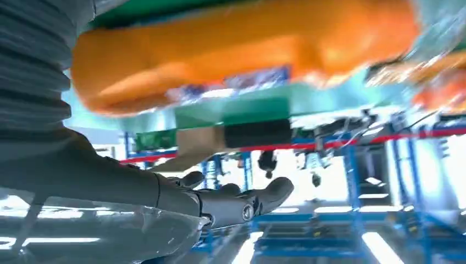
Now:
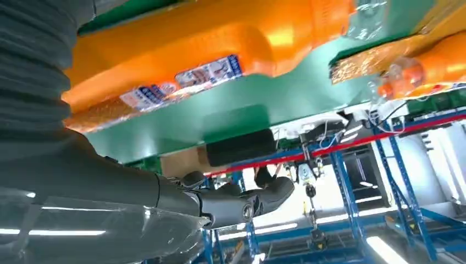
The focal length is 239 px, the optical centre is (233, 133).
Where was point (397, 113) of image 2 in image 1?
[425, 121]
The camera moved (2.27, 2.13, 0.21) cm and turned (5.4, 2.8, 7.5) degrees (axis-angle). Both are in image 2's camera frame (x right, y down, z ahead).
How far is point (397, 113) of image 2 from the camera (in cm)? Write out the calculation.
In image 1: (425, 121)
Lens distortion: small
Without the rotation = (425, 121) rotated by (-5.4, -2.8, -7.5) degrees = (404, 120)
Disparity in x = 404 - 397 = 7 px, too small to triangulate
Depth by eye ≈ 73.9 cm
